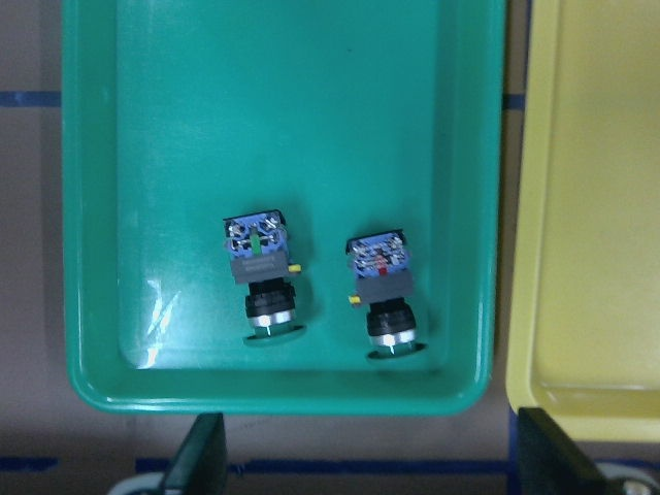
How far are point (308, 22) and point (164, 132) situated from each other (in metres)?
0.111

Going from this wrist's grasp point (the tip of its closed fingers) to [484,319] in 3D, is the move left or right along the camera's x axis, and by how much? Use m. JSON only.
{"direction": "right", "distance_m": 0.077}

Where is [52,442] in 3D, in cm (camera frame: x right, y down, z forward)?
(-18.3, 12.8, 31.2)

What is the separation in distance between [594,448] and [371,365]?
0.157 metres

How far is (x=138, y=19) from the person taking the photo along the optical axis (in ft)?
0.958

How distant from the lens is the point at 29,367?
12.13 inches

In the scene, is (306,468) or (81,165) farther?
(306,468)

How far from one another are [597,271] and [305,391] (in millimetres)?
198

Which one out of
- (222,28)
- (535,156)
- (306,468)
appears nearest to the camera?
(535,156)

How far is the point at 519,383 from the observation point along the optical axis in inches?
10.98

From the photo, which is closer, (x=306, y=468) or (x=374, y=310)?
(x=374, y=310)

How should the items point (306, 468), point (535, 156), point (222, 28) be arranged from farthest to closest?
point (306, 468) → point (222, 28) → point (535, 156)

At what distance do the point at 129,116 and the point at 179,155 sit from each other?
39 mm

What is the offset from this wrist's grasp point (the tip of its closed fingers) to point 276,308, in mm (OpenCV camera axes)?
(-43, -23, 114)

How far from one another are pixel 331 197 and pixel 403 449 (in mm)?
170

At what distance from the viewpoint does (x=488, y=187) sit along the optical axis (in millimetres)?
273

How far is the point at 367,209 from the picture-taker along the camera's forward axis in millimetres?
300

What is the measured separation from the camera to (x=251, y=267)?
0.893 ft

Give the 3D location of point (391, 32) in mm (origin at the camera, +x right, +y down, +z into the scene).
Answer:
(36, -131, 293)

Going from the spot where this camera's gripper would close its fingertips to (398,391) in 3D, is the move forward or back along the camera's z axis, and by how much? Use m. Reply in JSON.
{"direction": "forward", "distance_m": 0.133}

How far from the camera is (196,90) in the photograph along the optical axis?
0.295 metres

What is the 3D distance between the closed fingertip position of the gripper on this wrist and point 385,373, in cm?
14.9

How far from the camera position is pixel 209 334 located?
30.5 cm

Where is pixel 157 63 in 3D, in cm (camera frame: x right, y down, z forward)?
(-10.7, -11.3, 29.4)

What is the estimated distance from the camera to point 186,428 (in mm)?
311

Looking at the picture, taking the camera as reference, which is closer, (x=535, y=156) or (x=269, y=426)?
(x=535, y=156)

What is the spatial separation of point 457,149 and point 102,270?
0.229m
